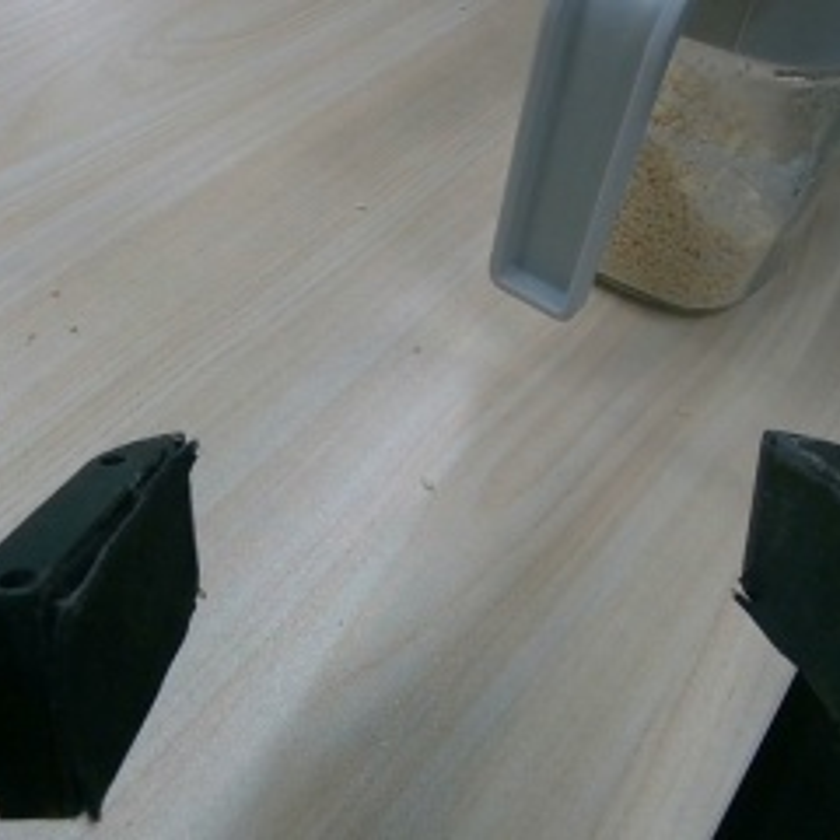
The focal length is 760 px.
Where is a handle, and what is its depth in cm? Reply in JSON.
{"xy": [607, 43], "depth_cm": 12.6}
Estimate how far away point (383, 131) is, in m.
0.238
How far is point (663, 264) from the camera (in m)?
0.185
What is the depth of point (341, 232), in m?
0.210
